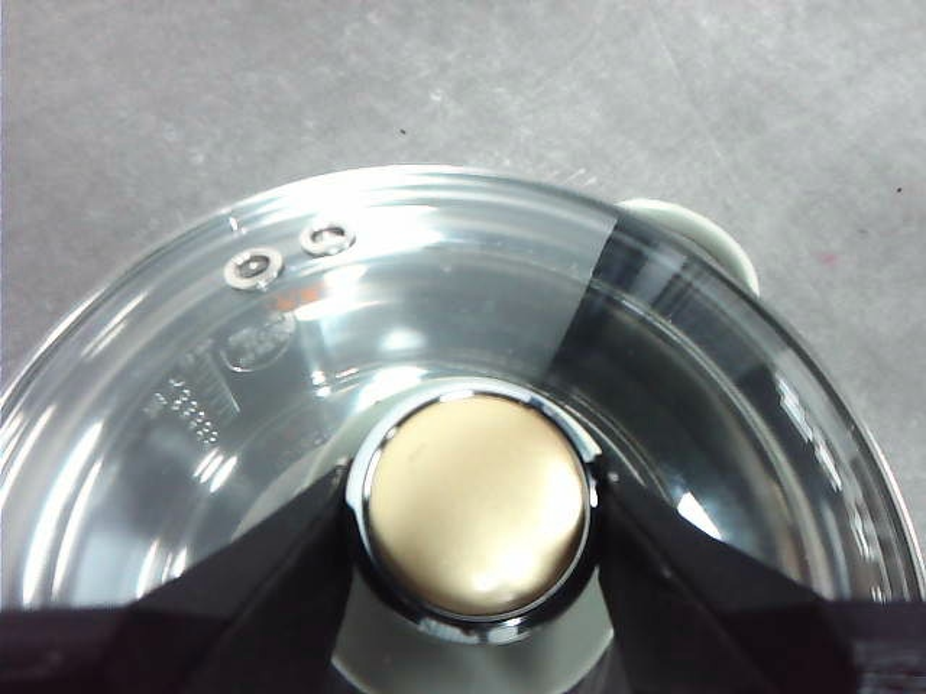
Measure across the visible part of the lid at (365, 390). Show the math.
Physical size ≈ 22.5 cm
Endpoints: (9, 390), (832, 390)
Size in pixels = 832 - 9 = 823 px
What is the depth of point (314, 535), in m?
0.103
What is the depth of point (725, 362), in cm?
19.6
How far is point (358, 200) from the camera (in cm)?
21.1
